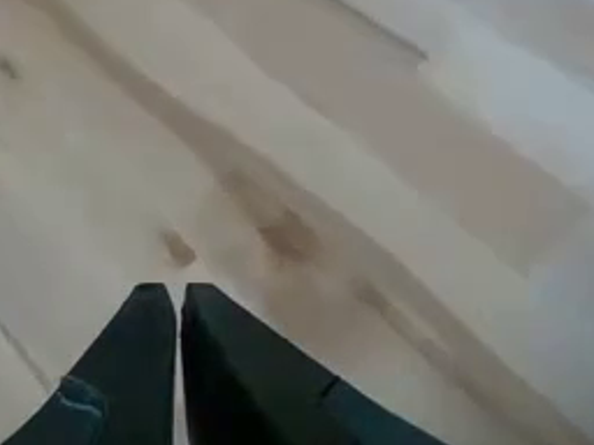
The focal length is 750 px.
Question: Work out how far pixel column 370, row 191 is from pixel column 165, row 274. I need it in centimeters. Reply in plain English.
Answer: The estimated distance from pixel column 165, row 274 to pixel column 370, row 191 is 9.7 centimetres.

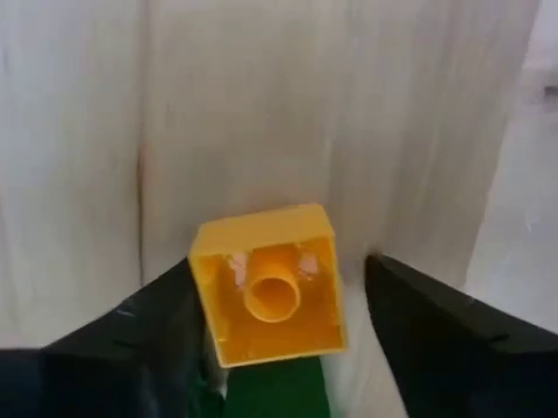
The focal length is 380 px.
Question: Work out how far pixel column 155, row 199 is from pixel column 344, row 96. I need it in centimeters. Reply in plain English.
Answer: The estimated distance from pixel column 344, row 96 to pixel column 155, row 199 is 5.4 centimetres.

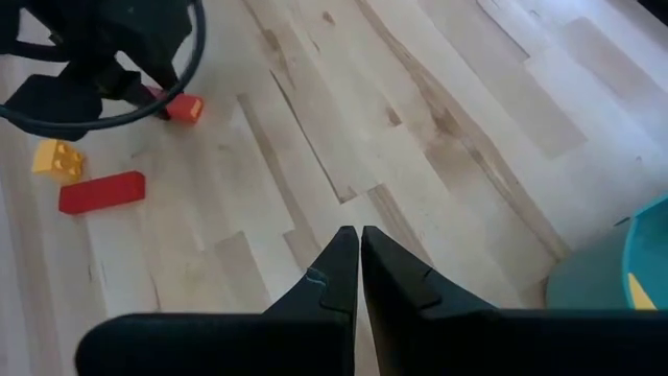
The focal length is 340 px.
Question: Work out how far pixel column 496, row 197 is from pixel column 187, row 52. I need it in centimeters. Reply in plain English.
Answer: The estimated distance from pixel column 187, row 52 to pixel column 496, row 197 is 35.1 centimetres.

